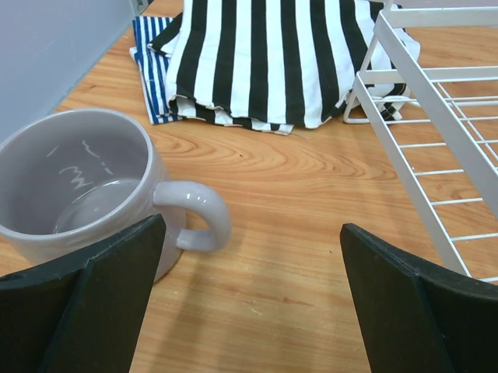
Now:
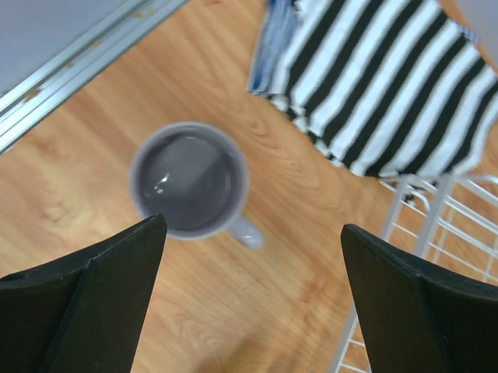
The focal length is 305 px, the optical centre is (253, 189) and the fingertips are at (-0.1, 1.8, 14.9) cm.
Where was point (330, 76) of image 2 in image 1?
[223, 70]
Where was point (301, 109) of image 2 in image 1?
[211, 104]
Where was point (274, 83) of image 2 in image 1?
[167, 95]
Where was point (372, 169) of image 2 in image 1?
[326, 112]
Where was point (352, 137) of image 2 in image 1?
[285, 100]
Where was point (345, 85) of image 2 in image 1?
[244, 70]
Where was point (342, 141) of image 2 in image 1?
[276, 108]
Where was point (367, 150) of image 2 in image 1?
[307, 101]
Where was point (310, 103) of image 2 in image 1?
[219, 96]
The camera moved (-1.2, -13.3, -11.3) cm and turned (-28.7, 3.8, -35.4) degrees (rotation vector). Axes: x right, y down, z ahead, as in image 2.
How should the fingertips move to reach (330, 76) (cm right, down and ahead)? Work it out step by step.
Same point in image 1: (223, 70)
Lens distortion: small
With the camera's turn undone = (223, 70) rotated by (28.7, -3.8, 35.4) degrees = (354, -162)
Disparity in y = -162 - 76 = -238 px
Pixels from centre = -162 - 189 = -351 px
Depth = (focal length * move down - pixels from centre * move ahead) / disparity = (305 * (-13.3) - (-351) * (-11.3)) / (-238) = (-4056.5 - 3966.3) / (-238) = -8022.8 / (-238) = 33.7 cm
Right of the camera = (x - centre x) * depth / focal length = (330 - 253) * 33.7 / 305 = 8.5 cm
Down from the camera = (y - centre y) * depth / focal length = (76 - 189) * 33.7 / 305 = -12.5 cm
From the fingertips = (right, down, depth) - fingertips = (8.5, -12.5, 33.7) - (-0.1, 1.8, 14.9) = (8.6, -14.3, 18.8) cm
Between the fingers? no
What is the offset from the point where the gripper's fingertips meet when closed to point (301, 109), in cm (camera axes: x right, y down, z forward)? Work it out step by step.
Same point in image 1: (211, 104)
Lens distortion: small
With the camera's turn undone = (211, 104) rotated by (28.7, -3.8, 35.4) degrees = (309, -119)
Disparity in y = -119 - 109 = -228 px
Pixels from centre = -119 - 189 = -308 px
Depth = (focal length * move down - pixels from centre * move ahead) / disparity = (305 * (-13.3) - (-308) * (-11.3)) / (-228) = (-4056.5 - 3480.4) / (-228) = -7536.9 / (-228) = 33.1 cm
Right of the camera = (x - centre x) * depth / focal length = (301 - 253) * 33.1 / 305 = 5.2 cm
Down from the camera = (y - centre y) * depth / focal length = (109 - 189) * 33.1 / 305 = -8.7 cm
From the fingertips = (right, down, depth) - fingertips = (5.2, -8.7, 33.1) - (-0.1, 1.8, 14.9) = (5.3, -10.5, 18.2) cm
Between the fingers? no
